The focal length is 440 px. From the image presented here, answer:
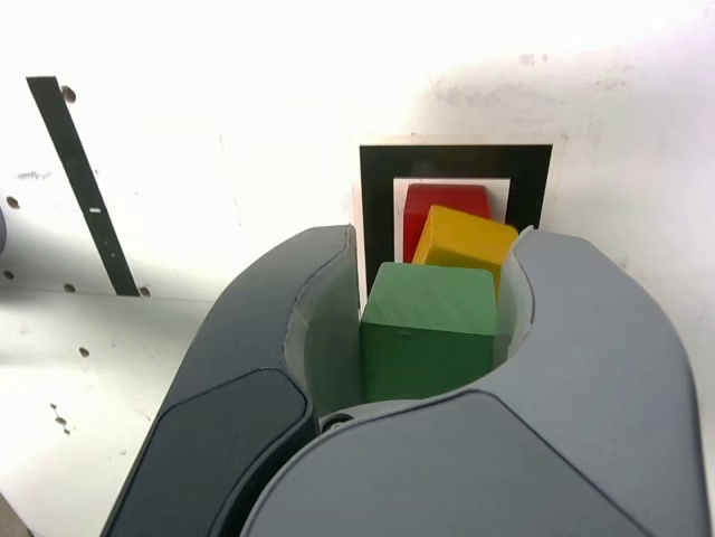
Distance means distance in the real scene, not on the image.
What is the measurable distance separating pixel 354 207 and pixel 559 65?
122 millimetres

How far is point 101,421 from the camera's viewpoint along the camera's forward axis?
412 mm

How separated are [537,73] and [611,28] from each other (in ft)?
0.106

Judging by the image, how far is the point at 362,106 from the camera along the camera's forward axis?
0.222 meters

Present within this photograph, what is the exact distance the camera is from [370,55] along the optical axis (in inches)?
8.23

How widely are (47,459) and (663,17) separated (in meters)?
0.631

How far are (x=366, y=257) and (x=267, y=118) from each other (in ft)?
0.321

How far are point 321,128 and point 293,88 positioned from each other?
0.024m

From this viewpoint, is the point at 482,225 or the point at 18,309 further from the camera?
the point at 18,309

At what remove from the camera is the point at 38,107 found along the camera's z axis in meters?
0.255

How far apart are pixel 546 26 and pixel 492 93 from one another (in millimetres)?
34

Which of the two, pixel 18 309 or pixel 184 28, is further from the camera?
pixel 18 309

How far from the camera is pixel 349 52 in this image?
0.210 metres

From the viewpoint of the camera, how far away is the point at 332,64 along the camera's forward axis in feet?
0.702

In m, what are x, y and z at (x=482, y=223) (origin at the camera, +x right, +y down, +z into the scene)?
(0.056, -0.020, 0.190)

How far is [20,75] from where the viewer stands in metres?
0.246

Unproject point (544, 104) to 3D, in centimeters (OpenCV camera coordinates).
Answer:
(9.1, -7.8, 20.6)

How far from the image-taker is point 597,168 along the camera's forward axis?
217 millimetres

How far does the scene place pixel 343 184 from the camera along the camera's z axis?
0.805ft

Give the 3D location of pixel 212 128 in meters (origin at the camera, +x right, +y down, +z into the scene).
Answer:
(-0.079, -0.079, 0.242)

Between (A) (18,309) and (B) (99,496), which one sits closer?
(A) (18,309)

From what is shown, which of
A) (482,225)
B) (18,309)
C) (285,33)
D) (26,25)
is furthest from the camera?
(18,309)

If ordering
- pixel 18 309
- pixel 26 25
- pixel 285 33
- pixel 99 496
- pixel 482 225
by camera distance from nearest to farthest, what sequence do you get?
1. pixel 482 225
2. pixel 285 33
3. pixel 26 25
4. pixel 18 309
5. pixel 99 496
